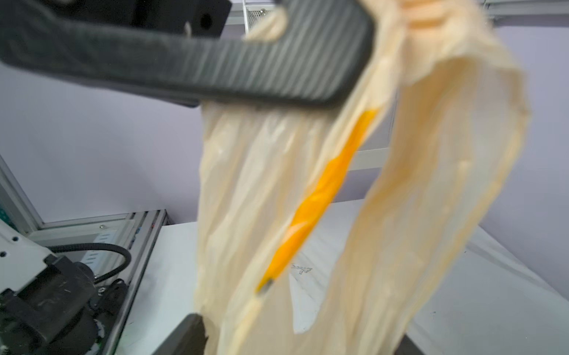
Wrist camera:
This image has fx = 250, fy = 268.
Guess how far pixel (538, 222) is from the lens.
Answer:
approx. 44.9 cm
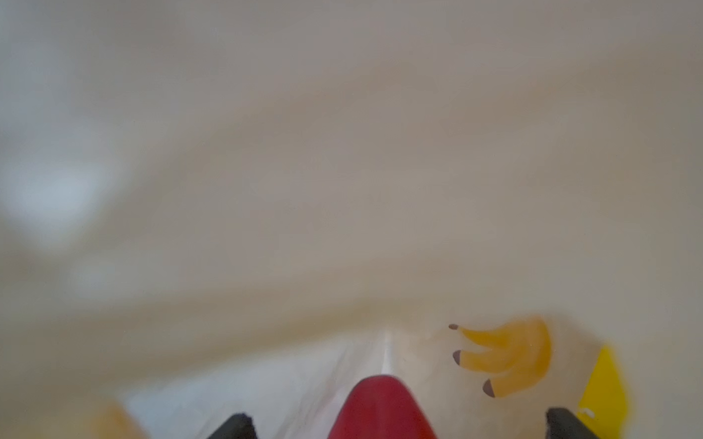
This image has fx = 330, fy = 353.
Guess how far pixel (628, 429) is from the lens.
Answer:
approx. 12.8 cm
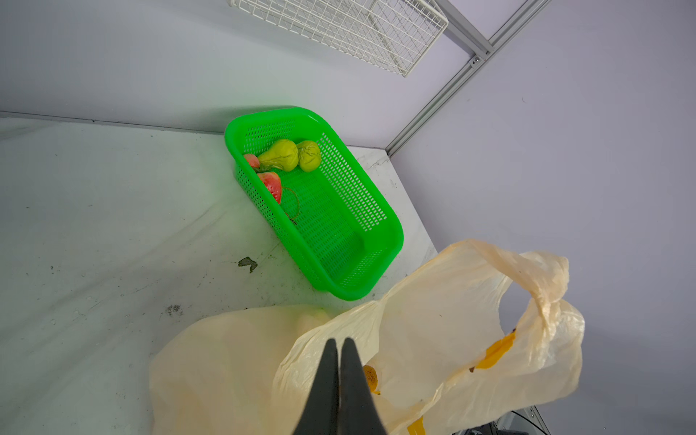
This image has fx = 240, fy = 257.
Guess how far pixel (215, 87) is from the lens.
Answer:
approx. 45.1 cm
